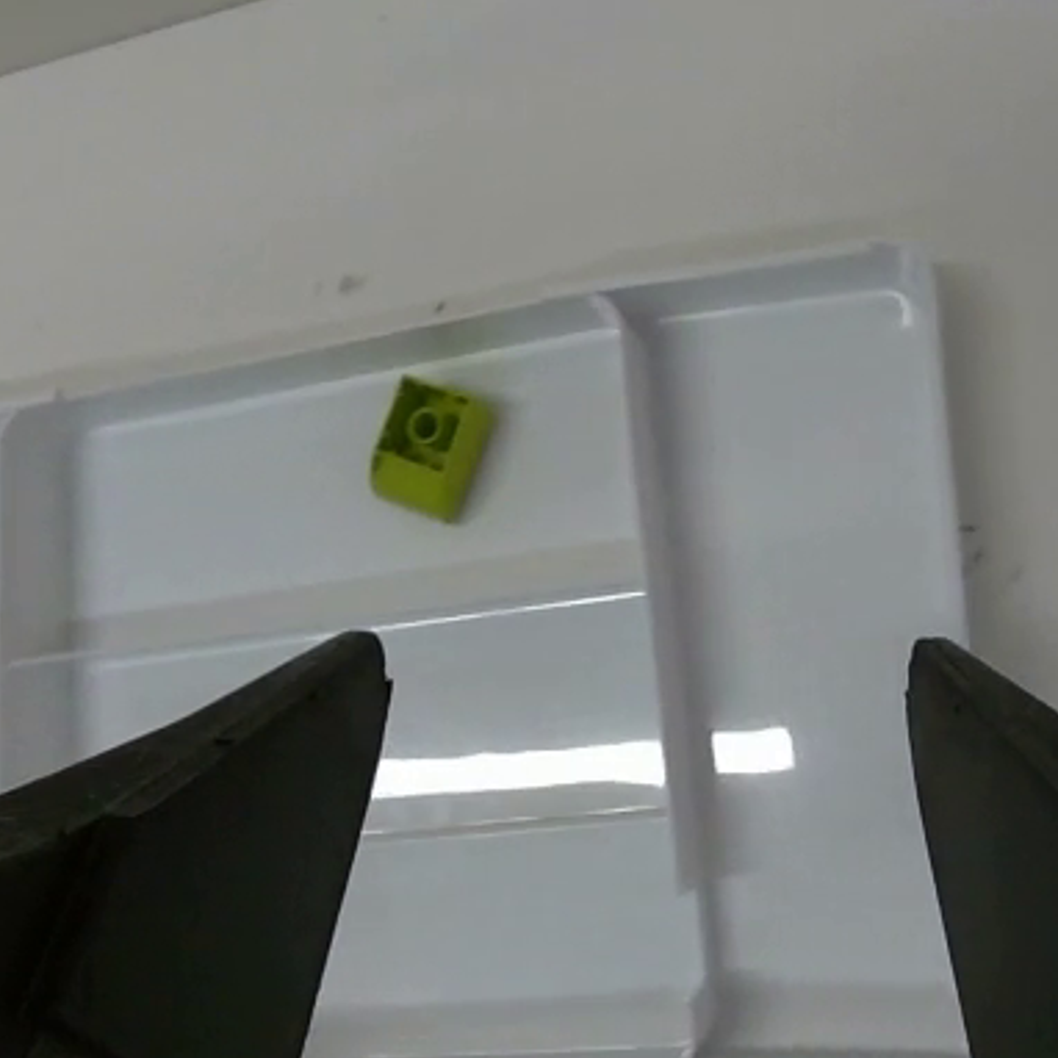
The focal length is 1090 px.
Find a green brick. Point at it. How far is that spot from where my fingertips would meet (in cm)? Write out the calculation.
Where the fingertips would meet: pixel (640, 661), depth ≈ 14.9 cm
Green brick: pixel (433, 430), depth ≈ 41.5 cm
Ahead = object depth - fingertip depth = 41.5 - 14.9 = 26.6 cm
Right of the fingertips ≈ -8.9 cm
Down from the fingertips ≈ -5.4 cm
Total distance = √(ahead² + right² + down²) = √(26.6² + (-8.9)² + (-5.4)²) = 28.6 cm
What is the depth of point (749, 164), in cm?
41.5
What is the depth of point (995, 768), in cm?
10.6
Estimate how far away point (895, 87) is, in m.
0.406
